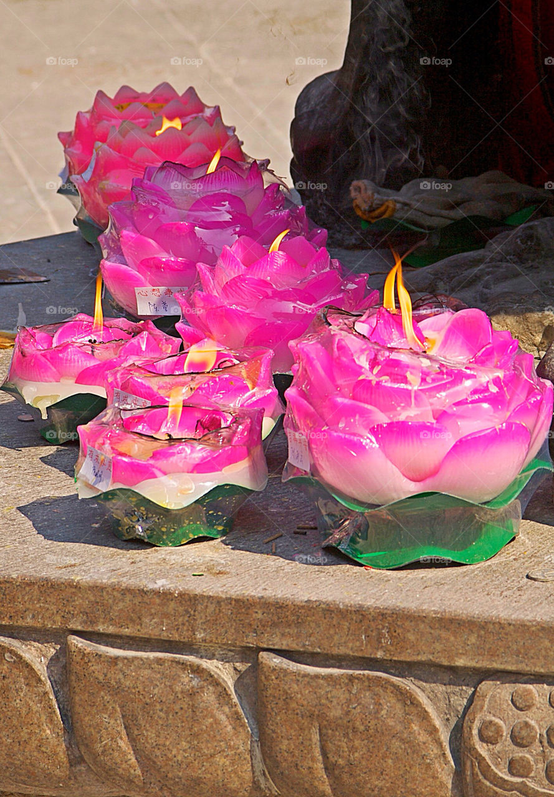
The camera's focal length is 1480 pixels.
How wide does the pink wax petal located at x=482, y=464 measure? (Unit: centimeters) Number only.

6.4

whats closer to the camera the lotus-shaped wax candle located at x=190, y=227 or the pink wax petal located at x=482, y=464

pink wax petal

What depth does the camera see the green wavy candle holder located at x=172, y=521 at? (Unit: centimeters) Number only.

86.4

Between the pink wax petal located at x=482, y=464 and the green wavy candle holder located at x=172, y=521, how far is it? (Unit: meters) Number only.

0.189

